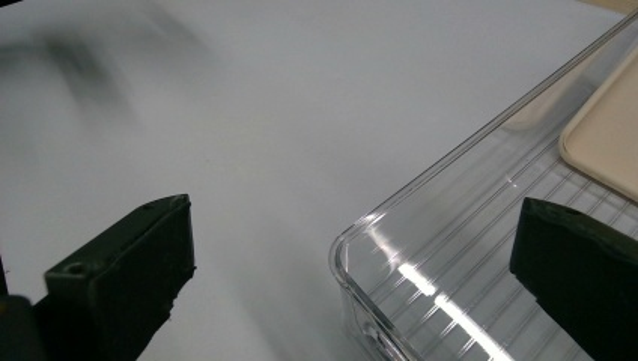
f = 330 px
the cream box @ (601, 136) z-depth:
0.19m
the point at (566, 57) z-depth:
0.26m
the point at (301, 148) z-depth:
0.23m
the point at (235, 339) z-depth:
0.16m
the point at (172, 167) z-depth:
0.23m
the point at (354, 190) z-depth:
0.20m
